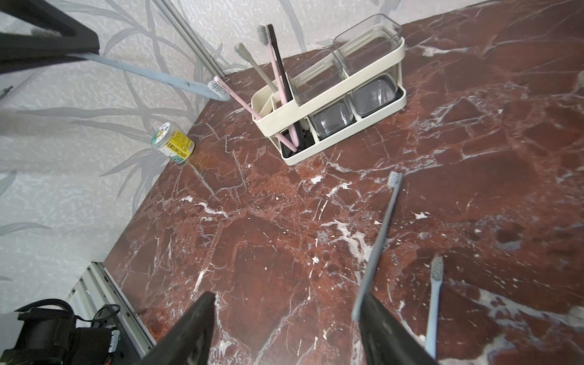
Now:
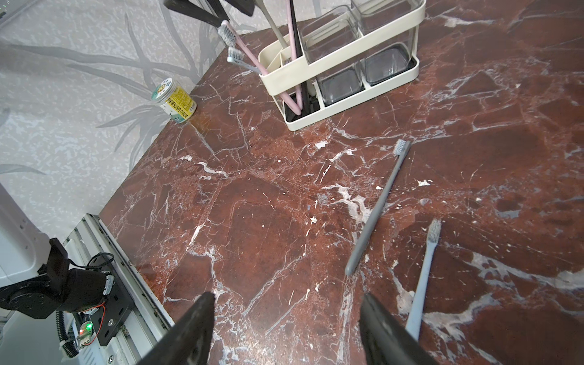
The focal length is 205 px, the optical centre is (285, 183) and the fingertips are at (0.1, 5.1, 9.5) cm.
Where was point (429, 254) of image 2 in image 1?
[435, 293]
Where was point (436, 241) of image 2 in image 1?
[441, 279]
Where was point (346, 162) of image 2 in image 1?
[343, 197]
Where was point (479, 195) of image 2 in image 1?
[478, 226]
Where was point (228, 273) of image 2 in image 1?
[234, 322]
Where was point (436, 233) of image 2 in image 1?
[439, 271]
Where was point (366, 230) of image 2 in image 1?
[369, 269]
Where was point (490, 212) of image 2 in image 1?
[491, 244]
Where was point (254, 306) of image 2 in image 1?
[262, 358]
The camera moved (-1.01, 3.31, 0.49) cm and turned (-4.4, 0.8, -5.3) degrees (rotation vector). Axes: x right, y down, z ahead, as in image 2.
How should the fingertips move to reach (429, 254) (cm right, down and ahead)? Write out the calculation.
In image 1: (435, 293)
Lens distortion: small
Without the rotation = (435, 293) rotated by (4.4, -0.8, 5.3) degrees = (415, 285)
Parallax in y = 285 - 254 = 31 px
Pixels from centre = 285 - 183 = 102 px
Depth = (focal length * move down - pixels from centre * move ahead) / parallax = (205 * 3.31 - 102 * 0.49) / 31 = (678.55 - 49.98) / 31 = 628.57 / 31 = 20.3 cm
Right of the camera: about 14.3 cm
Down from the camera: about 6.5 cm
Offset = (right, down, depth) - fingertips = (14.3, 6.5, 20.3) - (0.1, 5.1, 9.5) = (14.2, 1.4, 10.8) cm
Would the fingertips close on that exact spot? no
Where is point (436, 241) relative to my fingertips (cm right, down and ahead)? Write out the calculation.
In image 1: (441, 279)
Lens distortion: small, but non-square pixels can throw off triangulation
Depth: about 21.4 cm
Right of the camera: about 15.9 cm
Down from the camera: about 5.7 cm
Offset = (right, down, depth) - fingertips = (15.9, 5.7, 21.4) - (0.1, 5.1, 9.5) = (15.8, 0.6, 11.9) cm
Would the fingertips close on that exact spot? no
